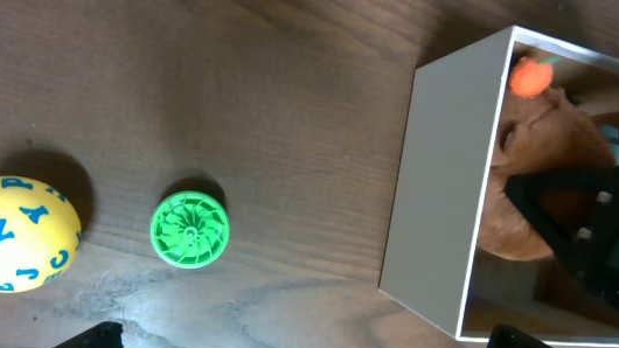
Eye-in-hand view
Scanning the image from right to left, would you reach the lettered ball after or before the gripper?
after
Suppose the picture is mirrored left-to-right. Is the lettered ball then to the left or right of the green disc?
right
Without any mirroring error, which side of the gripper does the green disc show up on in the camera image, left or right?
left
